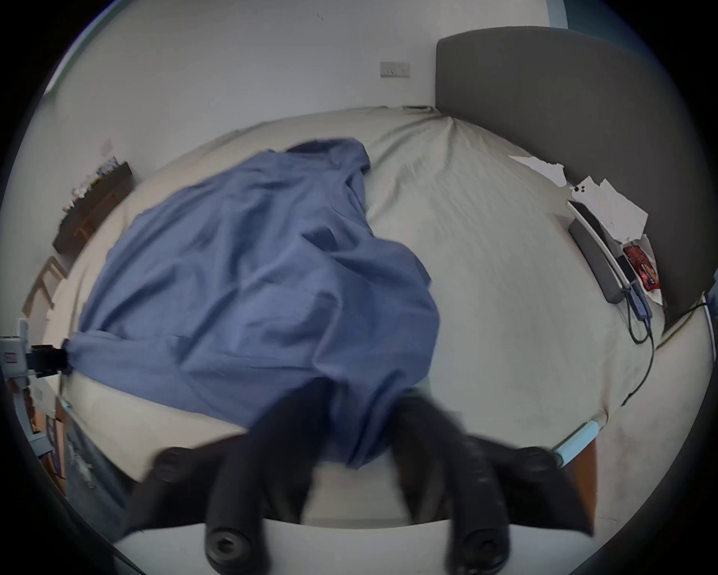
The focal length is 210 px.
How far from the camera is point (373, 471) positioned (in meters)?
0.09

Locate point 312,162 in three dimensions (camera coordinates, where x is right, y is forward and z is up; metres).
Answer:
(-0.085, 0.334, 0.227)

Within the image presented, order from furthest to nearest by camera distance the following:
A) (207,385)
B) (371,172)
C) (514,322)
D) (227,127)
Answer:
(227,127) → (371,172) → (514,322) → (207,385)

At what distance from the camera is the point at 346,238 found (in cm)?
18.5

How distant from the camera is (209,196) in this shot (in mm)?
312

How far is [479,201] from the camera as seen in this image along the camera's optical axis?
0.826 ft

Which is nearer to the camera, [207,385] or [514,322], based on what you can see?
[207,385]

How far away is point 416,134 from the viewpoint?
0.47 m

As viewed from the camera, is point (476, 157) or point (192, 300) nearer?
point (192, 300)

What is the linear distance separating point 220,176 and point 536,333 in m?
0.58

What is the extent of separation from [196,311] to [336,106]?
1345 mm

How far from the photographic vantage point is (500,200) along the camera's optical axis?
0.26 m

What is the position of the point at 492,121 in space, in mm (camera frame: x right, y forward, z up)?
(524, 551, 652)

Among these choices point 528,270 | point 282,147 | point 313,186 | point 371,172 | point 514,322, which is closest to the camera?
point 514,322

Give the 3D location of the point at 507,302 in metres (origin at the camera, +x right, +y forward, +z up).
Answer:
(0.131, 0.158, -0.013)

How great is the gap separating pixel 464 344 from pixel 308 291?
0.398 ft

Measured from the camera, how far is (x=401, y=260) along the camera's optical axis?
0.529 feet

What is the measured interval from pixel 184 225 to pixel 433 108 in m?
1.38

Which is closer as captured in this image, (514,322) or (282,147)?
(514,322)

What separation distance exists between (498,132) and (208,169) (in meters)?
1.03

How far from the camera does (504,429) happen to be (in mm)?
100

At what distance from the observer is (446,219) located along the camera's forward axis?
0.745 ft

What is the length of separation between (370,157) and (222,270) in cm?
33.2
